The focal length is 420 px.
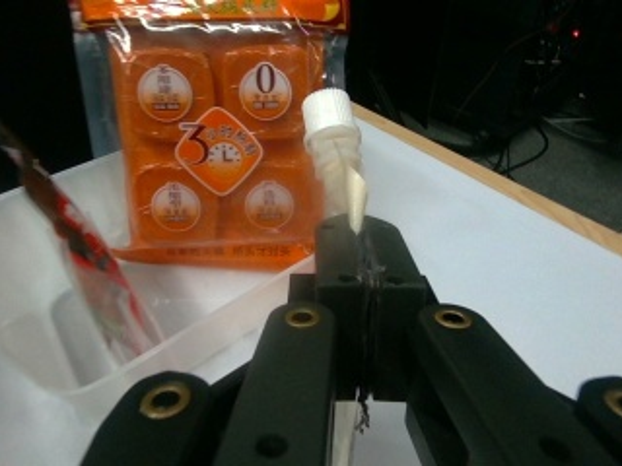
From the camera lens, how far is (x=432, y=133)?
1.615m

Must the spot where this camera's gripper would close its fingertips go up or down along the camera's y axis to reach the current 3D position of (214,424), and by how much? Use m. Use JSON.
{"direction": "down", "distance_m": 0.019}

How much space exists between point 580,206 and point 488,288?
1282mm

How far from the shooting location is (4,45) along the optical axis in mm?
673

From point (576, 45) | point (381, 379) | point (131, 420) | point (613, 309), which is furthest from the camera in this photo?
point (576, 45)

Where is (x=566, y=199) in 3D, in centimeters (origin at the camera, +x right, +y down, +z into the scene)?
(84.8, -11.3, 139.6)

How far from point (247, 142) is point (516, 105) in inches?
60.28

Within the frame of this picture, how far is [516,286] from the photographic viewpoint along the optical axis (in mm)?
326

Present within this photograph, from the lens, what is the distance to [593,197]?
1398mm

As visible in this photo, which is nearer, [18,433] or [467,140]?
[18,433]

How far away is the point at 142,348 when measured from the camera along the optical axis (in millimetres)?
240

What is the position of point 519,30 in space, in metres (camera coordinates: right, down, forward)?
(0.637, -0.620, 1.283)

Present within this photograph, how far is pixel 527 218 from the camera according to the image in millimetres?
382

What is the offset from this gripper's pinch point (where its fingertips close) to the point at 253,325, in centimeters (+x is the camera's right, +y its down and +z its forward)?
(-4.8, 5.6, 18.0)

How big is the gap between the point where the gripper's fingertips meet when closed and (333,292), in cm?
3.2

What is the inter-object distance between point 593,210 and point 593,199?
0.067 meters

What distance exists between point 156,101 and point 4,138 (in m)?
0.106

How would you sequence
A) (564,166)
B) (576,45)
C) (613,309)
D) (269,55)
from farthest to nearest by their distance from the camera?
(576,45), (564,166), (613,309), (269,55)

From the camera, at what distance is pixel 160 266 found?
342 millimetres

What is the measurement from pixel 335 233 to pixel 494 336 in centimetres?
4.5

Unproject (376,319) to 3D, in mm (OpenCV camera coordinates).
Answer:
(12, 17, 81)

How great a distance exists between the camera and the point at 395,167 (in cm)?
44.7

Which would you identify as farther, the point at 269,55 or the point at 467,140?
the point at 467,140

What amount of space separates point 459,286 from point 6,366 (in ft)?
1.076

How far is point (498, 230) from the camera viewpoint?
0.372 m

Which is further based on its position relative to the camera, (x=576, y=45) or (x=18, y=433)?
(x=576, y=45)

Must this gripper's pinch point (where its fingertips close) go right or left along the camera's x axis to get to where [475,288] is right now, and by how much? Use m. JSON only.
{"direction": "right", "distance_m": 0.118}
